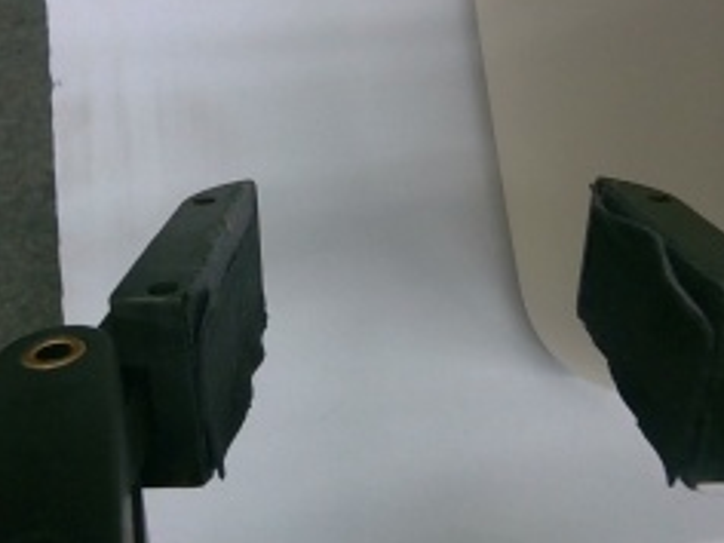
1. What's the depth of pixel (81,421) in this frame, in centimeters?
6.5 cm
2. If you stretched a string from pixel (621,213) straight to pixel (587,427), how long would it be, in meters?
0.123 m
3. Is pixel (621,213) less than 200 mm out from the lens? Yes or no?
yes
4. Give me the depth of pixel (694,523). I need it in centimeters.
20.1 cm
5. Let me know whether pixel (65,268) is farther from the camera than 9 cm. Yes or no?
yes
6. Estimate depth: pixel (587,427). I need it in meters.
0.202 m
